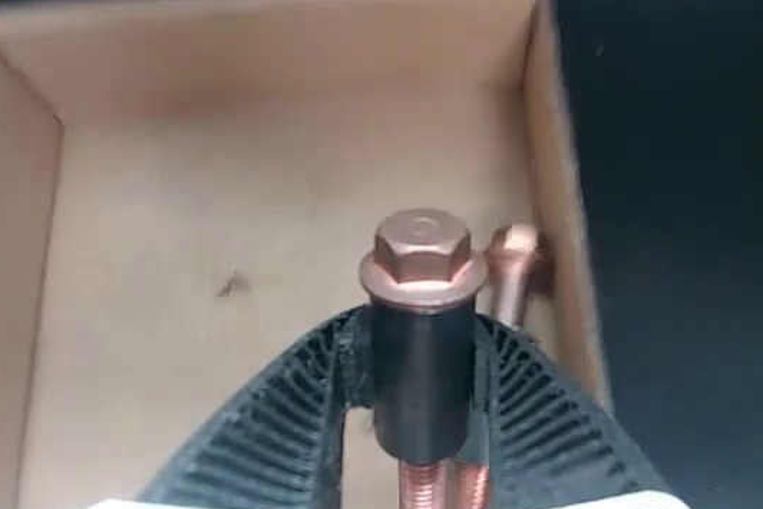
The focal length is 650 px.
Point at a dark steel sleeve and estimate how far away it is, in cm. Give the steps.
Location: (422, 350)
Opposite edges: (377, 383), (473, 380)
Span in the image = √((473 - 377)² + (383 - 380)²) = 96 px
Actual span ≈ 1.8 cm
Distance from the camera = focal length · actual span / span in the image = 650 · 1.8 / 96 = 12.2 cm
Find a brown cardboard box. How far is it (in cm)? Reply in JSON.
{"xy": [187, 142], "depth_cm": 26.0}
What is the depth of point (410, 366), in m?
0.118
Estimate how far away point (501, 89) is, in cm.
26.1
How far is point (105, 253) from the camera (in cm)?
24.5
